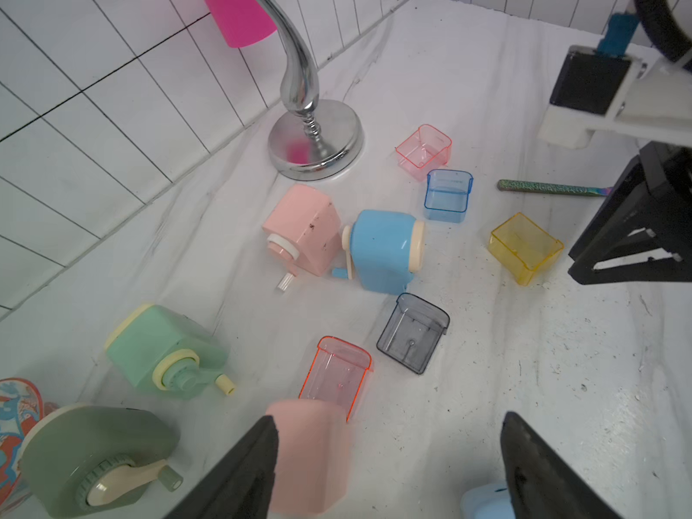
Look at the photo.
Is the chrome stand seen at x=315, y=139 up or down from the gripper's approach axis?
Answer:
up
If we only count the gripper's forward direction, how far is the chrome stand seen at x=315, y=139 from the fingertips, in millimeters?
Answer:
391
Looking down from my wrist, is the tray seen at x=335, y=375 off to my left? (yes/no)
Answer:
Yes
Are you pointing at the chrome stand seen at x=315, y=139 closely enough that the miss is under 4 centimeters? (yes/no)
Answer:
No
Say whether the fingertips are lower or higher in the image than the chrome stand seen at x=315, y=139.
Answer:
Lower
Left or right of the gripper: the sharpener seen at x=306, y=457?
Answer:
left
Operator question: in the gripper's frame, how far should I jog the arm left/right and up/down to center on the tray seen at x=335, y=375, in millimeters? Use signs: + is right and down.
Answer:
-41, 139
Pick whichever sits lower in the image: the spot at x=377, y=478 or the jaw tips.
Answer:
The spot at x=377, y=478
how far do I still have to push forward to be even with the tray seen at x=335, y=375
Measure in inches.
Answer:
5.9
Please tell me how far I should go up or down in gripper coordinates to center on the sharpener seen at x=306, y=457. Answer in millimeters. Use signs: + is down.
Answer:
110
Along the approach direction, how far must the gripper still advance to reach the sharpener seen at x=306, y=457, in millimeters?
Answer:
56
